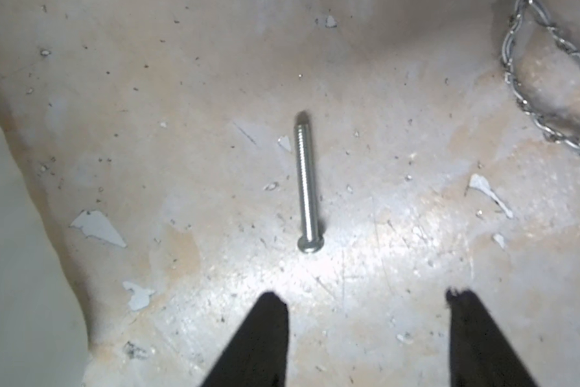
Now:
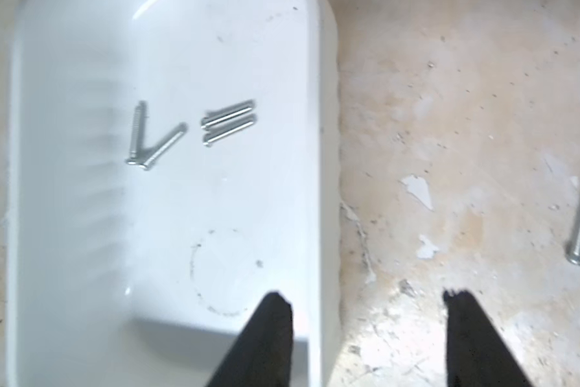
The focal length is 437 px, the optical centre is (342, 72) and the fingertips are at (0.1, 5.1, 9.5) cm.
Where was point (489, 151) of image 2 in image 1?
[168, 144]
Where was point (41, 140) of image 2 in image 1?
out of view
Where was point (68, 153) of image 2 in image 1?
out of view
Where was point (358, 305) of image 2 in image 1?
out of view
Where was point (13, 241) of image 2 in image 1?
out of view
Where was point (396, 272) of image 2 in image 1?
[114, 338]
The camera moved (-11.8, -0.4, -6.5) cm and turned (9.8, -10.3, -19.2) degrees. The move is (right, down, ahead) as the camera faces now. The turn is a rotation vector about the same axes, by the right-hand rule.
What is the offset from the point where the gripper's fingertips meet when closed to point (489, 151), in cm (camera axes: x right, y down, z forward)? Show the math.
Match in image 1: (168, 144)
Lens distortion: small
Corrected for the turn = (168, 144) rotated by (-9.8, 10.3, 19.2) degrees = (223, 168)
Parallax in x = 223 - 489 = -266 px
Pixels from centre = 223 - 342 = -119 px
Depth = (focal length * move right - pixels from centre * move ahead) / parallax = (437 * (-11.8) - (-119) * (-6.5)) / (-266) = (-5156.6 - 773.5) / (-266) = -5930.1 / (-266) = 22.3 cm
Right of the camera ~ 7.5 cm
Down from the camera ~ 3.8 cm
Offset = (right, down, depth) - fingertips = (7.5, 3.8, 22.3) - (0.1, 5.1, 9.5) = (7.4, -1.3, 12.8) cm
Would the fingertips close on that exact spot? no
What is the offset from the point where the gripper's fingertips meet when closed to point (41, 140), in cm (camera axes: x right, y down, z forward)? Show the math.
Match in image 1: out of view, so can't triangulate
Estimated depth ~ 22.1 cm
Right of the camera ~ -15.3 cm
Down from the camera ~ 3.3 cm
Offset = (right, down, depth) - fingertips = (-15.3, 3.3, 22.1) - (0.1, 5.1, 9.5) = (-15.4, -1.8, 12.6) cm
Would the fingertips close on that exact spot? no
